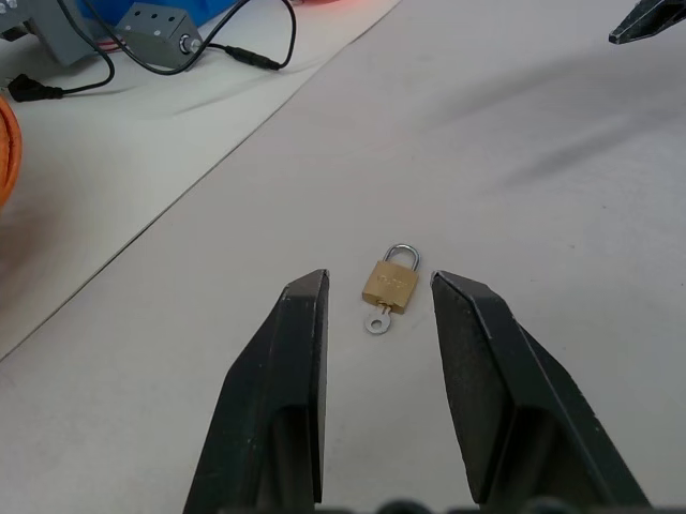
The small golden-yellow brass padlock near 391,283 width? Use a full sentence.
The width across the small golden-yellow brass padlock near 391,283 works out to 0.9in.

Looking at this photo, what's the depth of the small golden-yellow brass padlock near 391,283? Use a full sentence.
Measured from the camera, the small golden-yellow brass padlock near 391,283 is 8.7in away.

